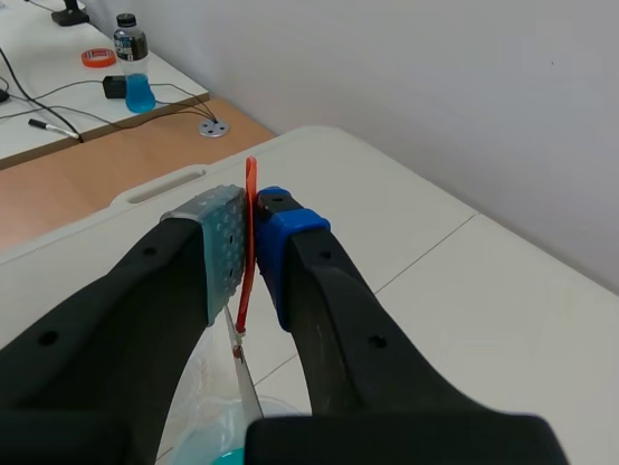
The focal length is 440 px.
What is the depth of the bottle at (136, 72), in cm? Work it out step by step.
Real size ≈ 22.5 cm
Edge pixels: (125, 13), (144, 112)
Size in pixels = √((144 − 125)² + (112 − 13)²) = 101 px
Distance = focal length × real size ÷ size in pixels = 440 × 22.5 ÷ 101 = 98.0 cm
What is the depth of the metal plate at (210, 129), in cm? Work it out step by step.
Real size ≈ 7.0 cm
Edge pixels: (199, 128), (229, 128)
Size in pixels = 229 − 199 = 30 px
Distance = focal length × real size ÷ size in pixels = 440 × 7.0 ÷ 30 = 102.7 cm
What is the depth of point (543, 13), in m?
0.522
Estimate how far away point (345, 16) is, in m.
0.741
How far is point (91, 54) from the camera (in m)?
1.241
